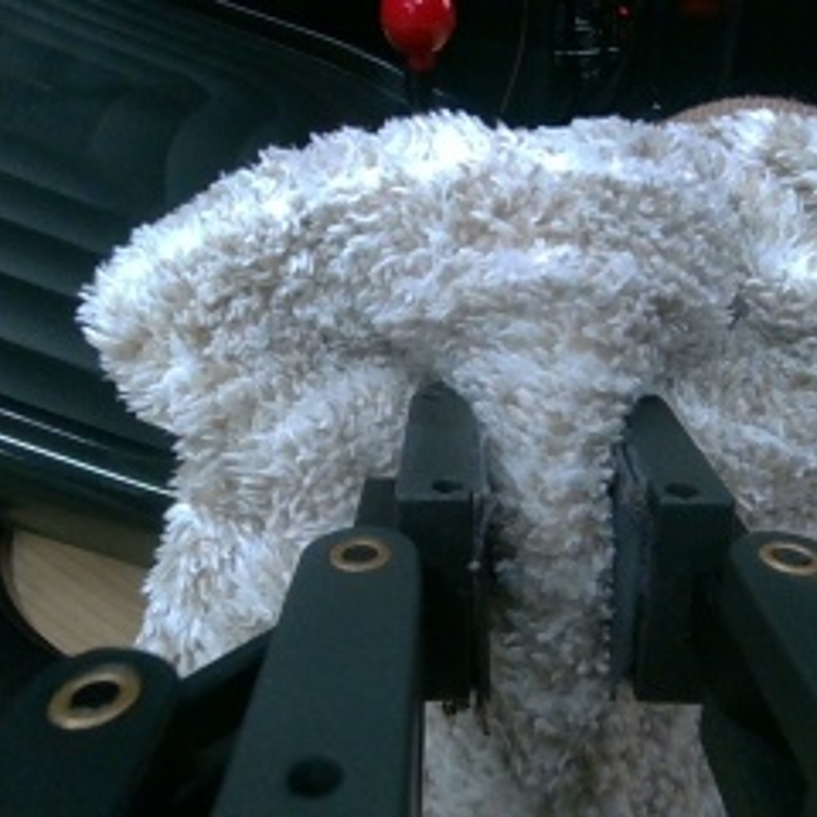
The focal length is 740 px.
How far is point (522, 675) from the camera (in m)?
0.093
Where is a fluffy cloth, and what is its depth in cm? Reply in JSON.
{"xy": [587, 263], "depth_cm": 9.5}
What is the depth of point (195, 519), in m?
0.118
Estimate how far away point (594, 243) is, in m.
0.098
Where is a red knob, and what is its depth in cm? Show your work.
Location: (420, 39)
Endpoints: (386, 35), (447, 35)
Size in the image = 447 - 386 = 61 px
True size ~ 3.1 cm
Distance from the camera = focal length * true size / size in the image = 740 * 3.1 / 61 = 37.6 cm
